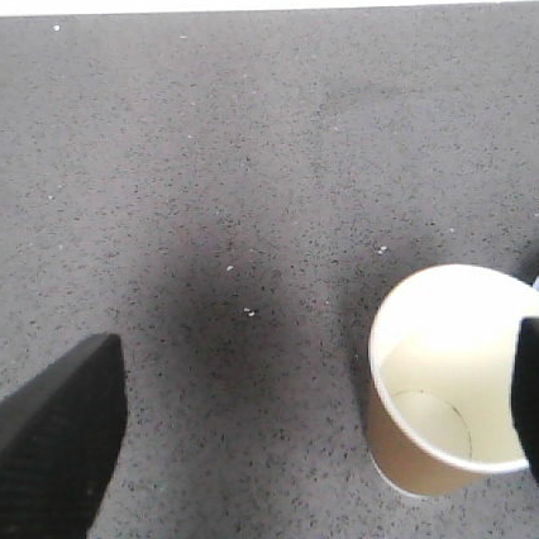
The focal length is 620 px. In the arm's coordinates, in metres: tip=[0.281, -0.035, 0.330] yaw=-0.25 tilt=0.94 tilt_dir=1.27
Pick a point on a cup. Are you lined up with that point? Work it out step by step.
Cup: pixel (449, 378)
Where the gripper would land, going straight down: (275, 521)
Gap right in the picture ≈ 0.091 m
Gap up in the picture ≈ 0.064 m
Picture right, in the arm's axes = (cos(yaw), sin(yaw)) = (cos(-0.25), sin(-0.25)) = (0.969, -0.247)
Picture up, in the arm's axes = (-sin(yaw), cos(yaw)) = (0.247, 0.969)
Move = gap right × picture right + gap up × picture up = 0.091 × (0.969, -0.247) + 0.064 × (0.247, 0.969) = (0.104, 0.040) m
New position = tip + move = (0.281, -0.035) + (0.104, 0.040) = (0.385, 0.005) m
Length of the move = √(0.104² + 0.040²) = 0.111 m
Lined up (within 0.02 m)? 0.111 ≥ 0.02, so no
